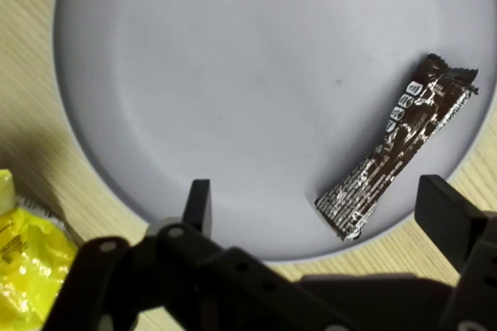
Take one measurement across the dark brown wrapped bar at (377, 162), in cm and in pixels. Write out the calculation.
Real span ≈ 12.5 cm
Opposite edges: (328, 223), (456, 68)
Apparent span = √((456 - 328)² + (223 - 68)²) = 201 px
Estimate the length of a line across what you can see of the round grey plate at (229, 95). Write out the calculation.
Real span ≈ 26.8 cm
Opposite edges: (66, 113), (487, 113)
Apparent span = 487 - 66 = 421 px
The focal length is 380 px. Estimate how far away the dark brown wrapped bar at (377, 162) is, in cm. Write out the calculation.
Depth = focal length · real span / apparent span = 380 · 12.5 / 201 = 23.6 cm
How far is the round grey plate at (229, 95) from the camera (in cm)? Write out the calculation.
Depth = focal length · real span / apparent span = 380 · 26.8 / 421 = 24.2 cm
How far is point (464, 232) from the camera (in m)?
0.128
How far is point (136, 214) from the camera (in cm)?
27.3
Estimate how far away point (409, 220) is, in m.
0.272
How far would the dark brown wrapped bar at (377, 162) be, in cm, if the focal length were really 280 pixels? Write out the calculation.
Depth = focal length · real span / apparent span = 280 · 12.5 / 201 = 17.4 cm
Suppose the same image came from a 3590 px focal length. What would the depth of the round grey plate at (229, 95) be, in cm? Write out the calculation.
Depth = focal length · real span / apparent span = 3590 · 26.8 / 421 = 228.5 cm
